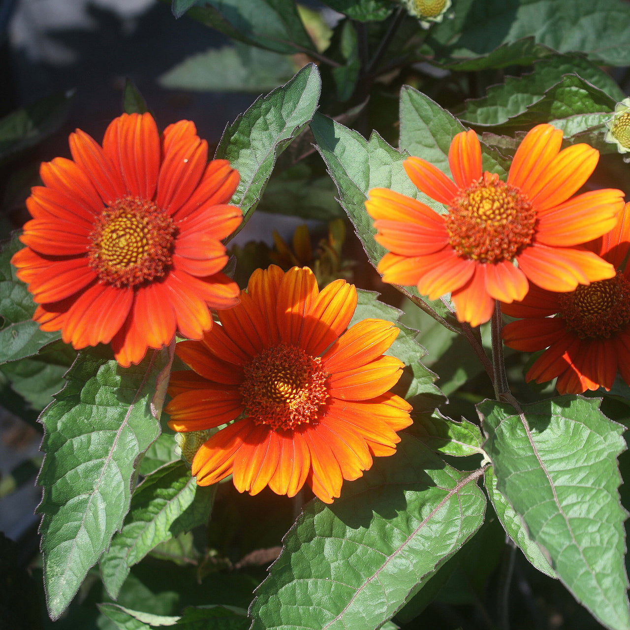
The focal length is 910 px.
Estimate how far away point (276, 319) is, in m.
0.251
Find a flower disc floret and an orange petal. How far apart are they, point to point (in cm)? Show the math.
Flower disc floret: at (132, 242), depth ≈ 22.9 cm
Orange petal: at (562, 267), depth ≈ 21.1 cm
Difference across the image ≈ 10.4 cm
Depth difference = 22.9 - 21.1 = 1.8 cm
Total distance = √(difference across the image² + depth difference²) = √(10.4² + 1.8²) = 10.6 cm
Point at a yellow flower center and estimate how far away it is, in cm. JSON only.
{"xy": [490, 221], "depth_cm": 21.9}
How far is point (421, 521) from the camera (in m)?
0.248
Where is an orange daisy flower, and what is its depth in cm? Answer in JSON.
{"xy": [496, 225], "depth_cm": 21.9}
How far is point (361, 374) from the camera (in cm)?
24.6
